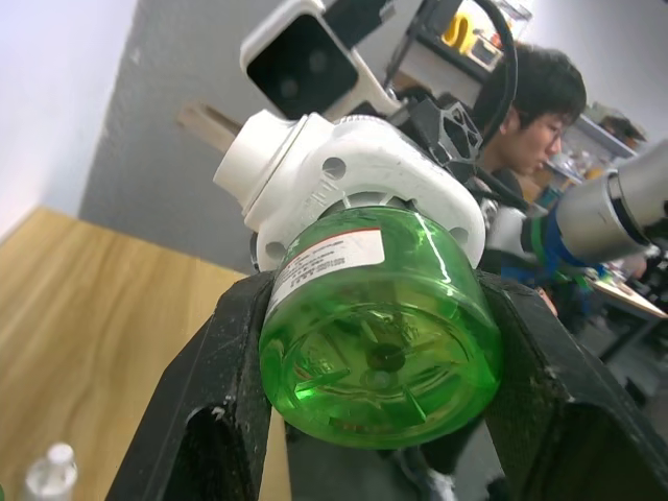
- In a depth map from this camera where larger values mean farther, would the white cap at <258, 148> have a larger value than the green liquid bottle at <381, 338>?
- yes
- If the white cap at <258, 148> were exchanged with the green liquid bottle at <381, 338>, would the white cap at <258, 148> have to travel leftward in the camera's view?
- no
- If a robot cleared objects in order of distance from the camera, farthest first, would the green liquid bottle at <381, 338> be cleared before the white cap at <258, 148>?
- no
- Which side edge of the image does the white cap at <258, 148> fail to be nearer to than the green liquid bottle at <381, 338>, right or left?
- right
